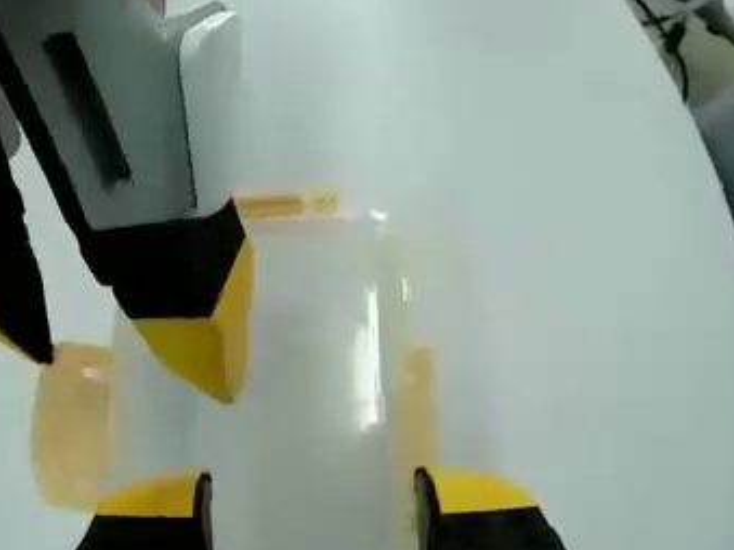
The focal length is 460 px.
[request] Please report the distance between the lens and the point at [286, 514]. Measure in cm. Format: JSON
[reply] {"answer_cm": 18.8}
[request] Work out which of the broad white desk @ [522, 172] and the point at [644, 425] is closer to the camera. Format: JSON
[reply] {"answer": "point at [644, 425]"}
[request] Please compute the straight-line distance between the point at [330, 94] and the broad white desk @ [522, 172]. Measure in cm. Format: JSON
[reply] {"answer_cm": 12.9}
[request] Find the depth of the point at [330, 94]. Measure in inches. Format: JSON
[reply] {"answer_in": 10.9}
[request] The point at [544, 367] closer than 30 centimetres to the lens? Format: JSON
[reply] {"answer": true}
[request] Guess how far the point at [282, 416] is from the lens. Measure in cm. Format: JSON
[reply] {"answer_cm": 20.5}
